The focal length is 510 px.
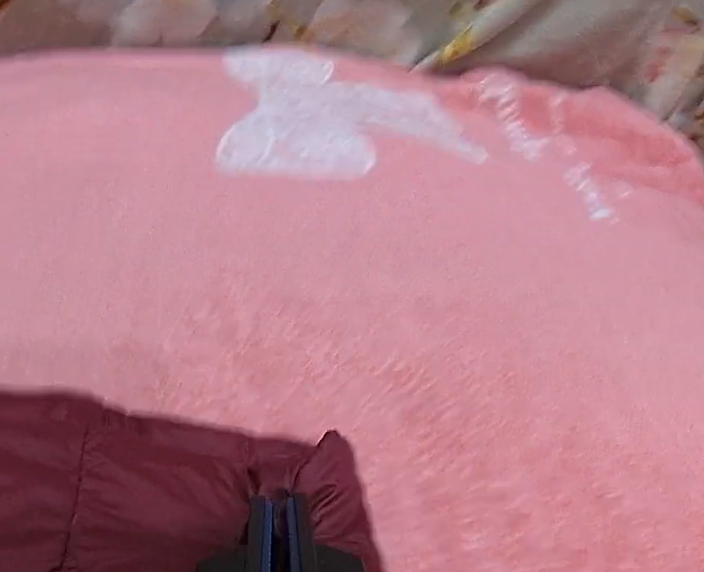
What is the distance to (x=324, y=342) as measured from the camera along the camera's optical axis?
0.642 ft

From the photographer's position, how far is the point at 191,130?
343 mm

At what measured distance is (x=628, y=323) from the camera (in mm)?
250

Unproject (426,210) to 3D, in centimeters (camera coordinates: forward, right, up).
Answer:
(29.8, 4.4, 4.5)

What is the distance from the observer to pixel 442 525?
13.9cm

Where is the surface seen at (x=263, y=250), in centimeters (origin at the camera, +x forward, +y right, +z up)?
(24.2, -4.2, 1.7)

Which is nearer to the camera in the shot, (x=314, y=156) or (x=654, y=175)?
(x=314, y=156)

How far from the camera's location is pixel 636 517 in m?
0.15

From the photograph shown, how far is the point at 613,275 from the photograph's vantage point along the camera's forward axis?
29.0 centimetres

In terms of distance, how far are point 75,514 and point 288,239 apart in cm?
16.6

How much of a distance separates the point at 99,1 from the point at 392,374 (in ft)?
1.59

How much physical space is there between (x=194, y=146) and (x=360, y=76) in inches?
9.50

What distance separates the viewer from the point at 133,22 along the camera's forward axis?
453 mm

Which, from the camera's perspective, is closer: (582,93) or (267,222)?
(267,222)

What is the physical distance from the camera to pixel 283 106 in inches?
15.88

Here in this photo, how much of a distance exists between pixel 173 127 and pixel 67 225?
0.434 feet

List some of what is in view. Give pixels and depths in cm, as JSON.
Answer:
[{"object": "pink fleece blanket", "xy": [438, 297], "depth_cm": 23.2}]

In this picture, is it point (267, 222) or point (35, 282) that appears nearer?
point (35, 282)
